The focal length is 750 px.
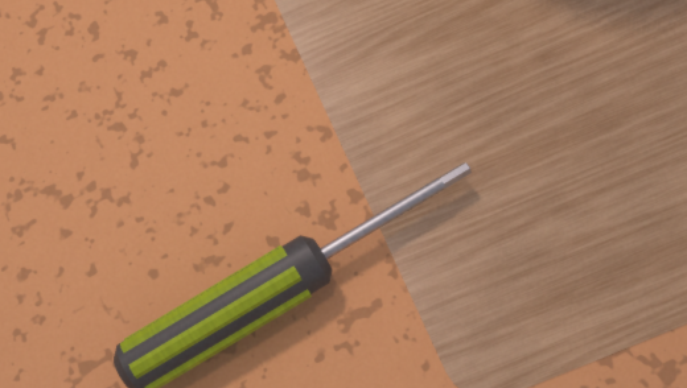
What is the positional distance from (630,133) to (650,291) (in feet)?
0.17

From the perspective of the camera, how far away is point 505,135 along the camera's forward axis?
10.32 inches

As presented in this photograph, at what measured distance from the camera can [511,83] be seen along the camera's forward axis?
269 millimetres

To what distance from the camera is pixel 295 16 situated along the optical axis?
0.934 feet

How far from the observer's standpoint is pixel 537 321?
24.0cm

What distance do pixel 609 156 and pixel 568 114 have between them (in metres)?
0.02

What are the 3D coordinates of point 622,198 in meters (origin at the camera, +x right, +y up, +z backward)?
(0.089, -0.002, -0.252)

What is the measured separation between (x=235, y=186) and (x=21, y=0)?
12.6 cm

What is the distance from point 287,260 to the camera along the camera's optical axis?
0.23 meters

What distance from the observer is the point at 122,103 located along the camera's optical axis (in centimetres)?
27.8

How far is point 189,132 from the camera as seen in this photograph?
0.892ft

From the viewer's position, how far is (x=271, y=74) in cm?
27.7

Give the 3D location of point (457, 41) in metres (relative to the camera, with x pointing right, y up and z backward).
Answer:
(0.040, 0.054, -0.276)
